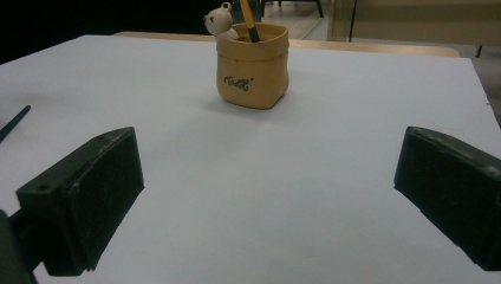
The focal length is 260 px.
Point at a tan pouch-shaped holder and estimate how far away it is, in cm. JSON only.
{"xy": [253, 75], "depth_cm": 26.7}
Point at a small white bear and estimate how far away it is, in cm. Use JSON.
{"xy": [218, 20], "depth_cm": 25.4}
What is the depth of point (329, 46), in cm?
48.1
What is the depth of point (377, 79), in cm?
32.2
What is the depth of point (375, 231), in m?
0.16
